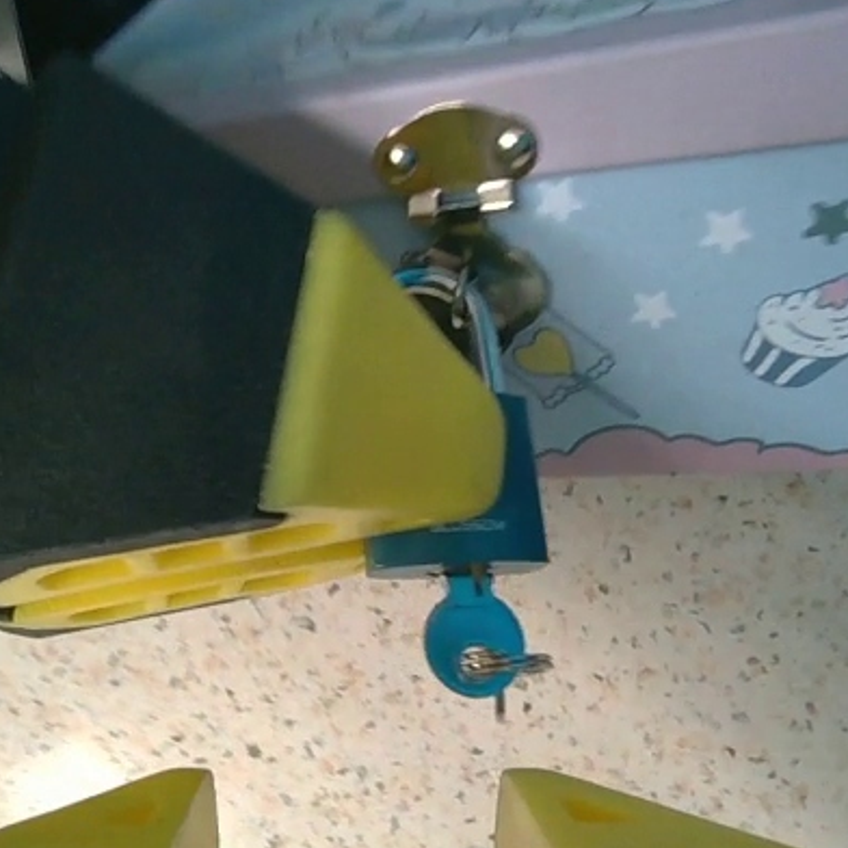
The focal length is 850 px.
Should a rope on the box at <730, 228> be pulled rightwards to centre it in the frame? no
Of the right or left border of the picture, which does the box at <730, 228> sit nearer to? right
